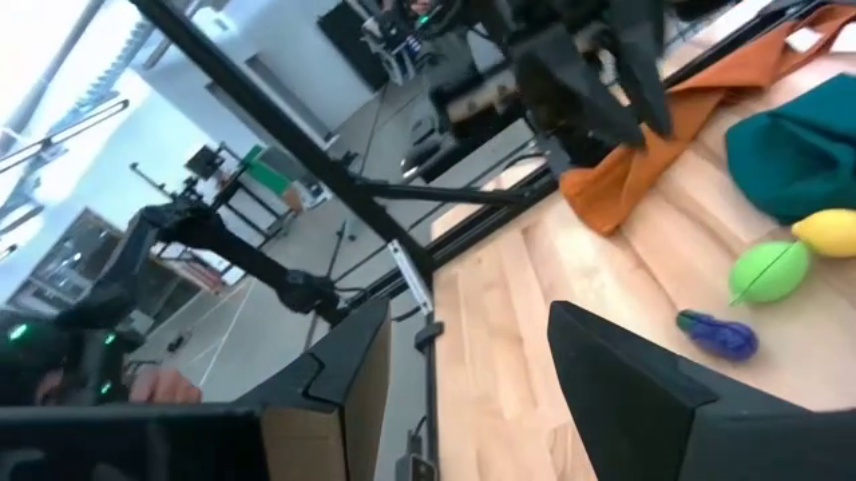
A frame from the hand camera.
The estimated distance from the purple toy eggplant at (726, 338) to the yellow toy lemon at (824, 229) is 5.2 inches.
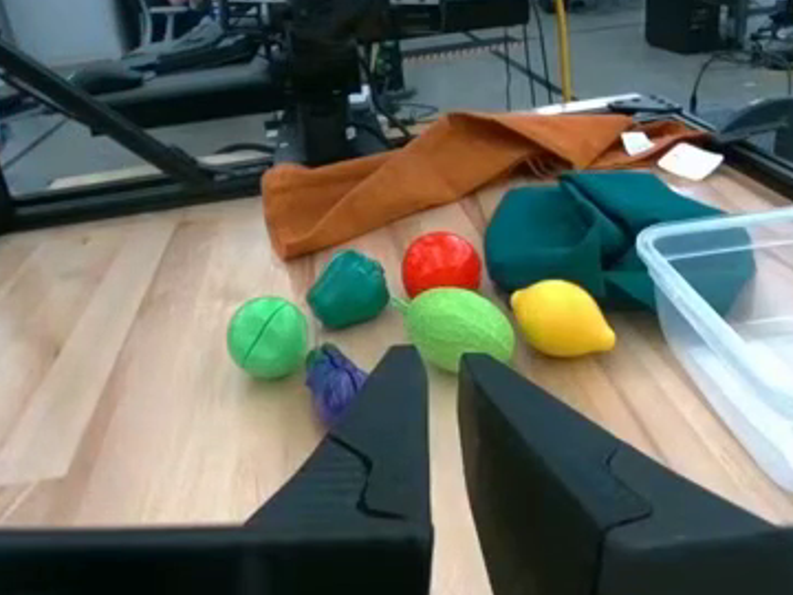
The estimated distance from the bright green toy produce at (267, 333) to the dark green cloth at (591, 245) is 7.8 inches.
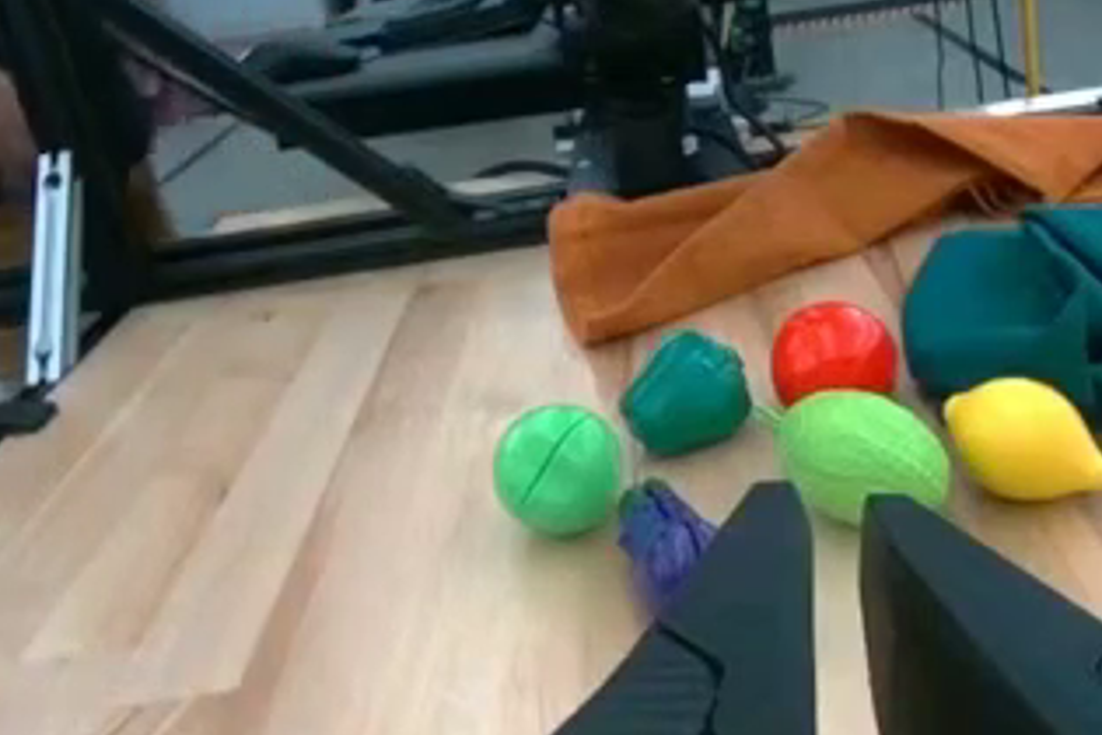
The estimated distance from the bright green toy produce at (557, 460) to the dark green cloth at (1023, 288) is 9.4 inches.
